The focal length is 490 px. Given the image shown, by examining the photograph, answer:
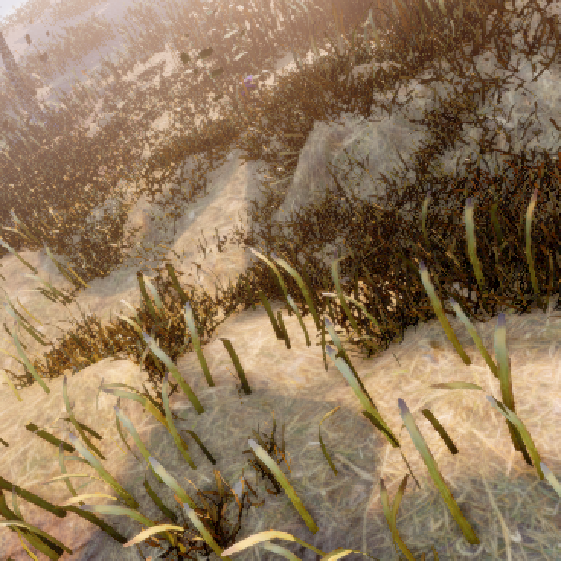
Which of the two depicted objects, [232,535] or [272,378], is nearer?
[232,535]

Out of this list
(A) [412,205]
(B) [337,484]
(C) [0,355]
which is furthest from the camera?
(C) [0,355]

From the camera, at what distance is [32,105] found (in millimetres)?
23426

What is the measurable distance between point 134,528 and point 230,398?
153cm

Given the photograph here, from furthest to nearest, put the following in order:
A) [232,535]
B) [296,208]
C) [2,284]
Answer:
[2,284], [296,208], [232,535]

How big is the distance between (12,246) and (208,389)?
9316 mm

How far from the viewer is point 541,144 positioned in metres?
6.17

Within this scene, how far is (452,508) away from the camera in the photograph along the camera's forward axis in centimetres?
252

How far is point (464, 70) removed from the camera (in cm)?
741

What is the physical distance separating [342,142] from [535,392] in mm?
5710

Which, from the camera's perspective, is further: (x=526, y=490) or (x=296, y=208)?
(x=296, y=208)

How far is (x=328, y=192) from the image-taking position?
26.1 feet

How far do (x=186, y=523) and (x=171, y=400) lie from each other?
1842 mm

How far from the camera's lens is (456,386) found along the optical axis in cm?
239

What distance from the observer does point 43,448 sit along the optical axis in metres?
5.41

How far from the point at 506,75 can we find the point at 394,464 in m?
5.51

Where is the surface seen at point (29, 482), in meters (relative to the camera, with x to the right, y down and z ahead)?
(-2.75, 2.22, 5.19)

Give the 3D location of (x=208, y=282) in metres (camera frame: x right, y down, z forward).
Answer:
(-1.26, 0.07, 8.55)

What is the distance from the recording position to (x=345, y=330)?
5601mm

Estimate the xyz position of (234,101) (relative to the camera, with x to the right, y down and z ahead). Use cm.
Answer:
(-128, -488, 1403)

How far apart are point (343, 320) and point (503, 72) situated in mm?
3958

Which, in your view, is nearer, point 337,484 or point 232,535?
point 232,535

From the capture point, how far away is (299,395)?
4856 millimetres
